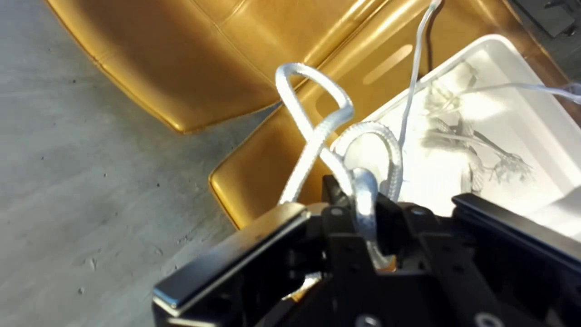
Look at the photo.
Depth to point (58, 294), please. In centimeters, please. Answer: About 38.8 cm.
Point (567, 171) is less than 28 cm from camera, true? Answer: No.
closest to cam between point (258, 42) and point (155, 185)? Answer: Point (155, 185).
I'd like the distance from the camera to point (399, 32). In centimeters, please. Answer: About 58.6 cm.
Distance to point (529, 132) exceeds distance to point (135, 272) by how much, in centimeters? Answer: About 9.7 cm.
